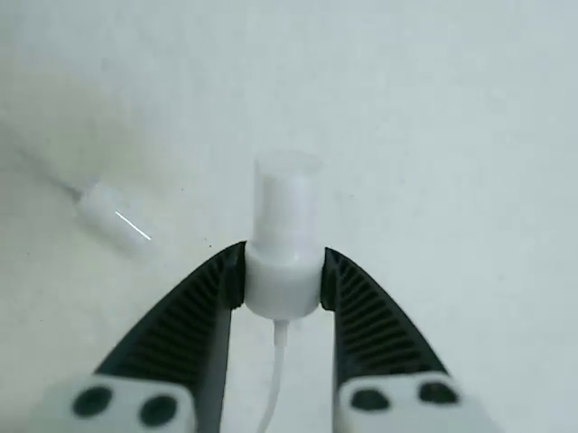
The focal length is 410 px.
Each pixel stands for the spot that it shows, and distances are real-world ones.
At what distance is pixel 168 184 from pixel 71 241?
67 mm

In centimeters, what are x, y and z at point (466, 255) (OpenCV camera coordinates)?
(11.7, 2.7, 28.4)

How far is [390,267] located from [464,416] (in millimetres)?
209

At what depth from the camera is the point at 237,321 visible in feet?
0.86

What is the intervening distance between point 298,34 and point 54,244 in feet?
0.65

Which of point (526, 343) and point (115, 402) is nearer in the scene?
point (115, 402)

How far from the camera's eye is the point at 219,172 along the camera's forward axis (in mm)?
254

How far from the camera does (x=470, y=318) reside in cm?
28.5

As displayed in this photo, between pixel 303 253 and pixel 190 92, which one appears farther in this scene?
pixel 190 92

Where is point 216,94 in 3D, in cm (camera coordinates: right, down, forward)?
(-5.1, -7.5, 25.1)

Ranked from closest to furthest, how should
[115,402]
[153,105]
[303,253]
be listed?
[115,402] → [303,253] → [153,105]

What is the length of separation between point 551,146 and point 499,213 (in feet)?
0.19

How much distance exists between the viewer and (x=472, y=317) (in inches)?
11.24

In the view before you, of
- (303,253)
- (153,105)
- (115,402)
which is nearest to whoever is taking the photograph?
(115,402)

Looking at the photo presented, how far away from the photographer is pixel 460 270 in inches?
11.18

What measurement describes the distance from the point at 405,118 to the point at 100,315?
0.753ft

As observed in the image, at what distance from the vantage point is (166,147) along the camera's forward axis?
24.9cm

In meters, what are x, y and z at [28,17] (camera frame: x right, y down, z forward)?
(-0.158, -0.117, 0.236)

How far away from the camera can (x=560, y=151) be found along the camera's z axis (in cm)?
28.1

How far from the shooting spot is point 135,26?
0.24 m

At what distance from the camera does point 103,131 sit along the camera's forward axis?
24.6 cm

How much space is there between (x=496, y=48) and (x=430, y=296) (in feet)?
0.56
